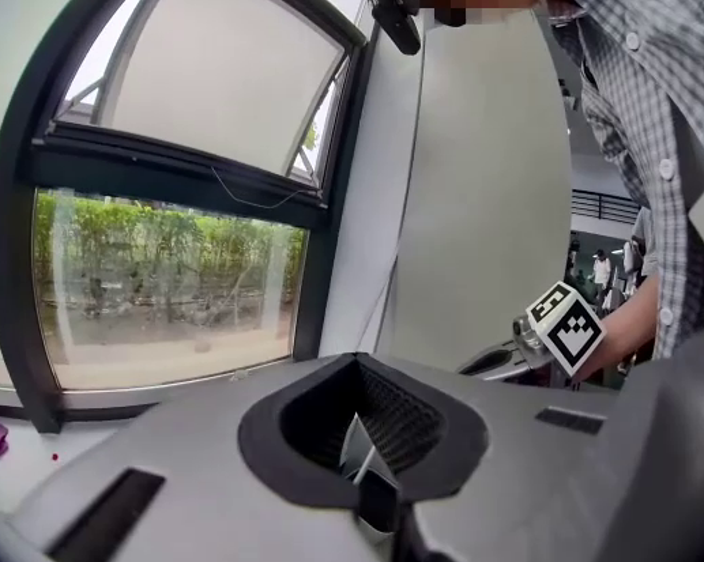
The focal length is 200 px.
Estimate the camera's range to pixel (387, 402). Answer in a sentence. The camera is separated from pixel (387, 402) by 7.9 cm.
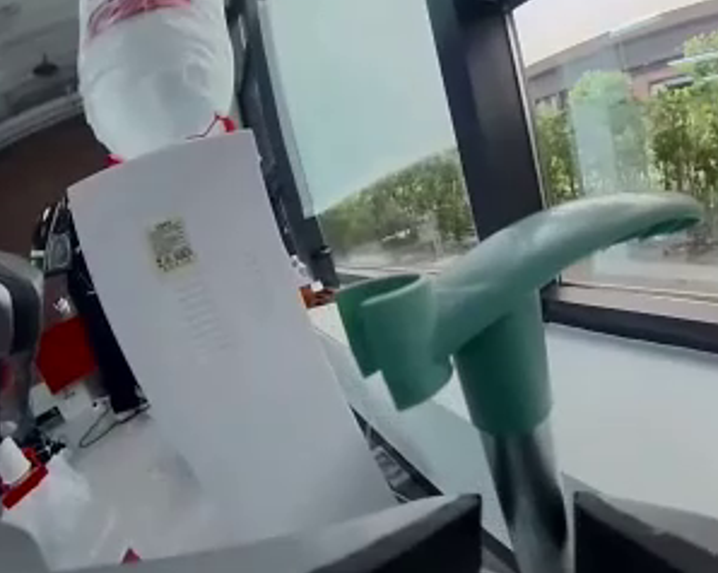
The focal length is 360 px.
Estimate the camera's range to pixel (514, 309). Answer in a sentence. The camera is separated from pixel (514, 309) by 7.4 cm.
